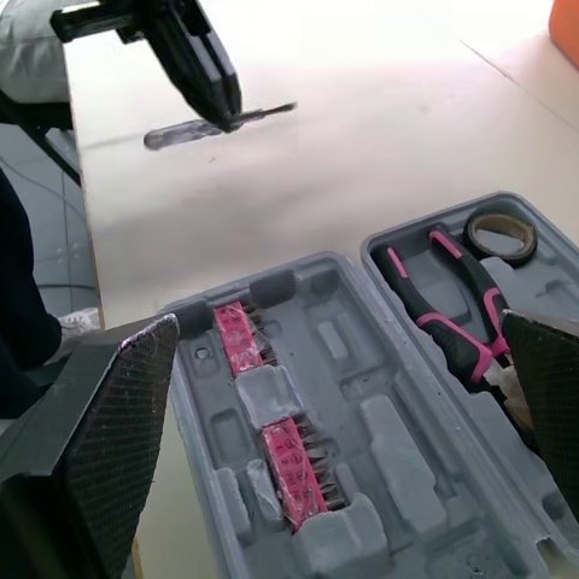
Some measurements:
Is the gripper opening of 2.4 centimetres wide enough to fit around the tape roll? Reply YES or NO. NO
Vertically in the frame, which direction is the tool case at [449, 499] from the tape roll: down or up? down
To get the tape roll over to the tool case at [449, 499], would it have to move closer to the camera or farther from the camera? closer
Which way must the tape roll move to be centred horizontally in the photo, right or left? left
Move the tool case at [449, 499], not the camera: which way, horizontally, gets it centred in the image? left
